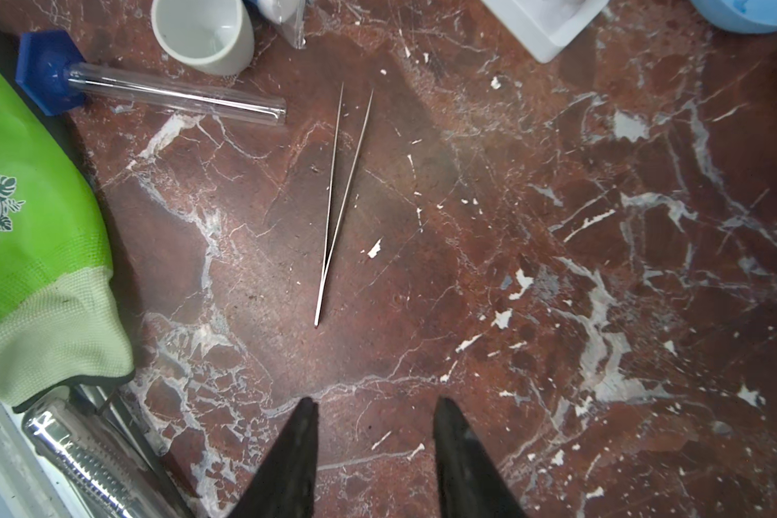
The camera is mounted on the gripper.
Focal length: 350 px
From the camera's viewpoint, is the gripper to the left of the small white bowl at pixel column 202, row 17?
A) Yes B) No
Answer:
B
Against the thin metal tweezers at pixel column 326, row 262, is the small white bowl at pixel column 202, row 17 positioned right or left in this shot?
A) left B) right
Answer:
A
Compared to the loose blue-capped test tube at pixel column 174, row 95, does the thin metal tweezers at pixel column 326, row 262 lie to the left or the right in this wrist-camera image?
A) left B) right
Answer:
B
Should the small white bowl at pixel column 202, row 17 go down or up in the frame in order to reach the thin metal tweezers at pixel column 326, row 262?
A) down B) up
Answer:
A
